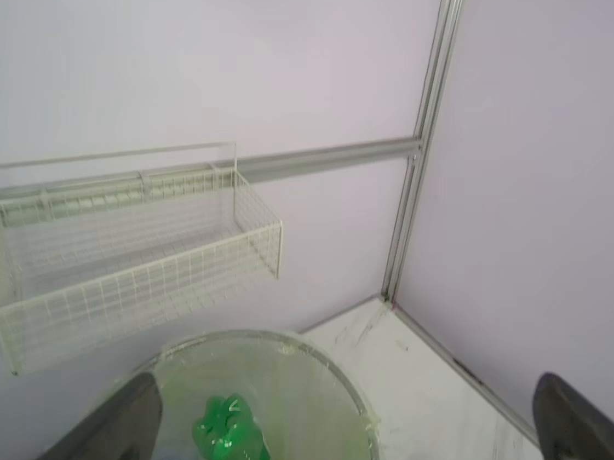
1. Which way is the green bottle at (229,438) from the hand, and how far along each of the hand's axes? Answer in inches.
5.0 inches to the left, 12.7 inches down, 7.3 inches forward
